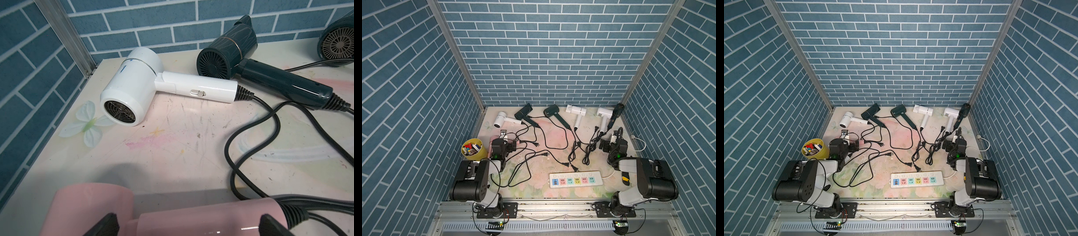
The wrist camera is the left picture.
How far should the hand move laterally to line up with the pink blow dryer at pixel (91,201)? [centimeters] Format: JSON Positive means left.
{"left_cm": 7.7}

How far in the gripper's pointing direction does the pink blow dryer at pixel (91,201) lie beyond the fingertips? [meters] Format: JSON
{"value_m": 0.019}

